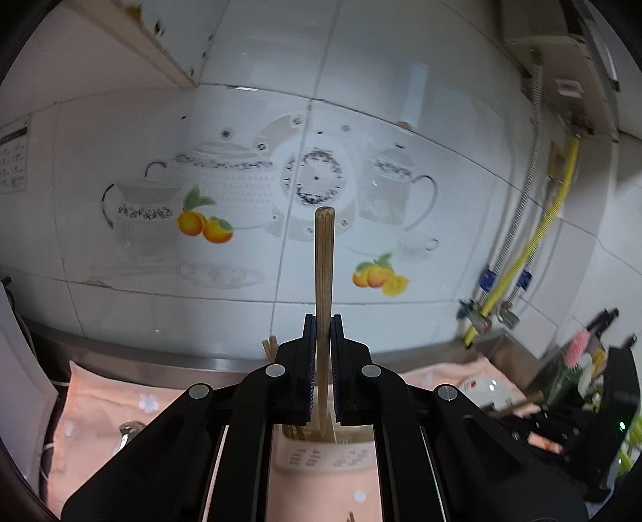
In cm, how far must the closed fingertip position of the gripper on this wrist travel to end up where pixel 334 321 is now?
1.6

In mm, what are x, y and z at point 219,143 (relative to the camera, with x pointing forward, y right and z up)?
(217, -106, 119)

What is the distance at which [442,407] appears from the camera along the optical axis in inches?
2.32

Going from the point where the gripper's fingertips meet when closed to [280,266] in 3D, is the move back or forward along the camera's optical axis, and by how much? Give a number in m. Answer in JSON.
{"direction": "forward", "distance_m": 0.167}

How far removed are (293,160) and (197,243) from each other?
143 millimetres

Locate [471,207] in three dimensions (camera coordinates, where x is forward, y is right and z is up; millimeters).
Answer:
(344, 241, 84)

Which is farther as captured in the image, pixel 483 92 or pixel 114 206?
pixel 483 92

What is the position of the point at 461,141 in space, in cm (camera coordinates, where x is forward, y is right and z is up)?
(28.9, 20.0, 17.0)

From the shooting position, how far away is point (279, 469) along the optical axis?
0.27m

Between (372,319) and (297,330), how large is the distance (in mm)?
121

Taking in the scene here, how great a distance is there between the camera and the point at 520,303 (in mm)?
527

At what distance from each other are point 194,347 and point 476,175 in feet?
1.67

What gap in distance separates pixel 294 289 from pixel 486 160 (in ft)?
1.18

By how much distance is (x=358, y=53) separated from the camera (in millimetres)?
208

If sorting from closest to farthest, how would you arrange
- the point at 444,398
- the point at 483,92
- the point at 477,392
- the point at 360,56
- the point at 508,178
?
the point at 444,398 → the point at 360,56 → the point at 483,92 → the point at 508,178 → the point at 477,392

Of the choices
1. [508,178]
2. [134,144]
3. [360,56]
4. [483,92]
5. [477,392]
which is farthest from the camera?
[477,392]

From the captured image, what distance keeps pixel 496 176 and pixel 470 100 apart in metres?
0.14

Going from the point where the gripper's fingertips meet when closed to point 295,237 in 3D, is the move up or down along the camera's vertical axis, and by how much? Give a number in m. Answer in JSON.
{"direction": "up", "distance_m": 0.061}

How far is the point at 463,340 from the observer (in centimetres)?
49.9

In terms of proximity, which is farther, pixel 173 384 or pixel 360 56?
pixel 173 384

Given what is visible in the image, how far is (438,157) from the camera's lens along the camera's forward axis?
0.956 ft

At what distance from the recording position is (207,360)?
32.0 centimetres

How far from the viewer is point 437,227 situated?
34.0 cm

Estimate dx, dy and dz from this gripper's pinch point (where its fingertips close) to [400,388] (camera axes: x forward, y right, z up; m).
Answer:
(-0.061, 0.025, -0.007)

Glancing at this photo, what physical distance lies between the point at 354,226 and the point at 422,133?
155mm

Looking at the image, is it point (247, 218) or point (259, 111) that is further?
point (247, 218)

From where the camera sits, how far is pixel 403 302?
387mm
